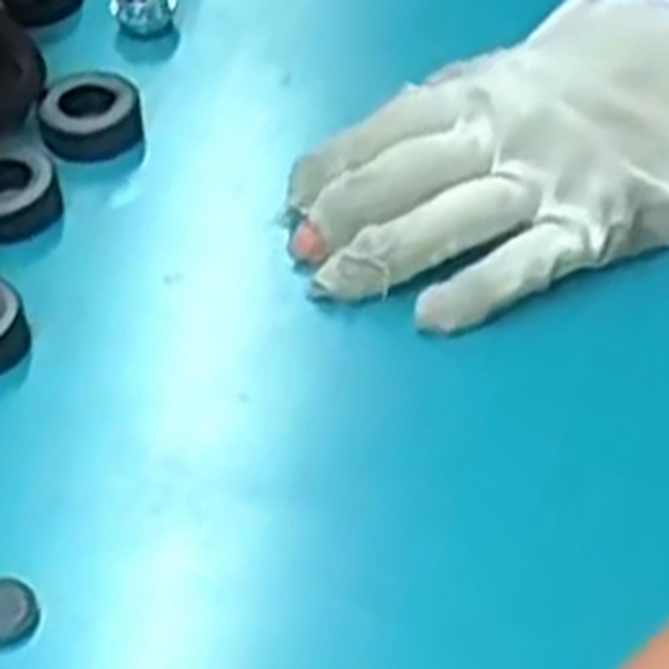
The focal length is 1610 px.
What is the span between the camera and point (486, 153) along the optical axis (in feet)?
1.840

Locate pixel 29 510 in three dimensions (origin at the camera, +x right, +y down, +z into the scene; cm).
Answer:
(-9.4, 5.4, 49.1)

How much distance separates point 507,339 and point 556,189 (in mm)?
54

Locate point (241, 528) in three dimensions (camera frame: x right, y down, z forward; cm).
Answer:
(-2.8, 5.8, 48.3)

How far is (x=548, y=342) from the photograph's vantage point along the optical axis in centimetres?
53.0

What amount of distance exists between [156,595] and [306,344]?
112 millimetres

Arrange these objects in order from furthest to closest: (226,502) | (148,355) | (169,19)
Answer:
(169,19) → (148,355) → (226,502)

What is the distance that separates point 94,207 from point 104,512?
160 millimetres

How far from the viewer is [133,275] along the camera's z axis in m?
0.576

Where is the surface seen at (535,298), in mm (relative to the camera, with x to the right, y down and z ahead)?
(65, -12, 533)

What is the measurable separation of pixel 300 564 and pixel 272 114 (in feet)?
0.785

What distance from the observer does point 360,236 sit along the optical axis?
1.788 feet

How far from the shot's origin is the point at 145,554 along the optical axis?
477 millimetres

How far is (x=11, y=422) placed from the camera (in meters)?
0.530

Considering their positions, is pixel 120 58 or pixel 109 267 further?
pixel 120 58

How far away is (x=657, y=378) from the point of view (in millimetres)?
530

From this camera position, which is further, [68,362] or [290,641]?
[68,362]

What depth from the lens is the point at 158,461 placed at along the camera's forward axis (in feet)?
1.676

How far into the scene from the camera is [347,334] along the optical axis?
535mm

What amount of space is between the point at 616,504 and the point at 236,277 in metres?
0.155

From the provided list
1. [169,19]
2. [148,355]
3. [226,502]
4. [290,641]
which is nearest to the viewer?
[290,641]

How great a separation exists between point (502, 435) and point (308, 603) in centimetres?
9.3

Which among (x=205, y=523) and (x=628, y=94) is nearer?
(x=205, y=523)
